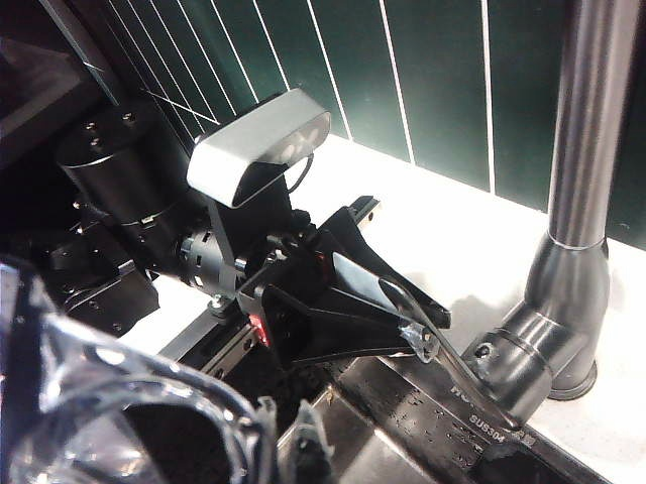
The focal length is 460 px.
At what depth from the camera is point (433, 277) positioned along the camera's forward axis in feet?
1.252

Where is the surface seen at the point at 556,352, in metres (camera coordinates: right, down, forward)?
(0.116, 0.057, 0.234)

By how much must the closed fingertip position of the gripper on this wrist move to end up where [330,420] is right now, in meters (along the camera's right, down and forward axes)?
(0.011, 0.171, 0.434)

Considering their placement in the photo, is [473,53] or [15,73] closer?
[473,53]

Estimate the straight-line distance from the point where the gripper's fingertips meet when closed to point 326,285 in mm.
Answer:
133

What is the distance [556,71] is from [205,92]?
49.6cm

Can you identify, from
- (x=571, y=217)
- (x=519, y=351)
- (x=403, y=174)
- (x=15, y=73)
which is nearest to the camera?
(x=571, y=217)

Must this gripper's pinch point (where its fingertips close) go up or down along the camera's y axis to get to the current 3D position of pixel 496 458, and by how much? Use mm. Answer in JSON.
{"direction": "down", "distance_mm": 94}

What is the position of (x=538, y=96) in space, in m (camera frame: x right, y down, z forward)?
(0.120, -0.083, 0.264)

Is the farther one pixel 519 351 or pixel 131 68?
pixel 131 68

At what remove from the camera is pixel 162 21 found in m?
0.575

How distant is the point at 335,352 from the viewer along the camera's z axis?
0.230 meters

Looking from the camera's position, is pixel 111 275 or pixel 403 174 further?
pixel 403 174

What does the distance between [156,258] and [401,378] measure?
188 mm

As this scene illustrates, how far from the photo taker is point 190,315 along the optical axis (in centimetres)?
43.5

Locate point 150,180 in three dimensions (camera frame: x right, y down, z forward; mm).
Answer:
(-98, -33, 254)

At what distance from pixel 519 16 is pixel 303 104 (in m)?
0.129

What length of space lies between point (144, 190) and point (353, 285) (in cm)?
12.7

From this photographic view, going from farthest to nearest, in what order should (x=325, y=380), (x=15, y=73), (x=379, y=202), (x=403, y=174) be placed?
(x=15, y=73) → (x=325, y=380) → (x=403, y=174) → (x=379, y=202)

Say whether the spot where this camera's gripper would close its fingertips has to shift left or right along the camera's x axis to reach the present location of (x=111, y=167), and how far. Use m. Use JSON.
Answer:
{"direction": "left", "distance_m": 0.104}

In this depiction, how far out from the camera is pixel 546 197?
1.024 ft

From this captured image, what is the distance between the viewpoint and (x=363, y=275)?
223 mm

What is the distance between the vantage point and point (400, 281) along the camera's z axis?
0.730 feet

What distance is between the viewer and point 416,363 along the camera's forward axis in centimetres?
33.3

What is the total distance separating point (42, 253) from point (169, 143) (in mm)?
109

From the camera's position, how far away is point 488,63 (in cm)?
27.3

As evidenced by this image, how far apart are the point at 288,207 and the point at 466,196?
17.3cm
